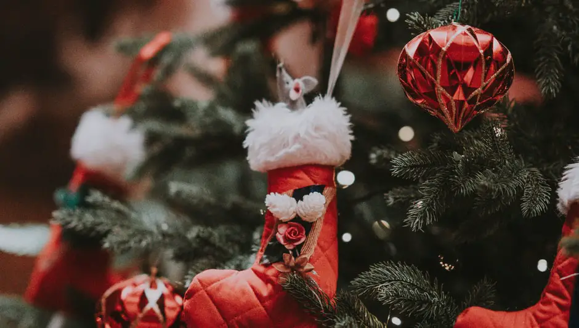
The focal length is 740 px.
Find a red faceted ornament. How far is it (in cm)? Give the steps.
Location: (456, 72)
Endpoints: (398, 72), (514, 73)
Apparent size = √((514 − 398)² + (73 − 72)²) = 116 px
Actual size ≈ 7.7 cm
Depth = focal length × actual size / apparent size = 740 × 7.7 / 116 = 49.1 cm
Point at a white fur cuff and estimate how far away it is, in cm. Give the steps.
Location: (299, 135)
Endpoints: (244, 141), (350, 130)
Apparent size = √((350 − 244)² + (141 − 130)²) = 107 px
Actual size ≈ 8.0 cm
Depth = focal length × actual size / apparent size = 740 × 8.0 / 107 = 55.3 cm
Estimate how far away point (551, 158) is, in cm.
55.7
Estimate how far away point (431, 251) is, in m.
0.60
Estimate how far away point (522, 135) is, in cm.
55.8
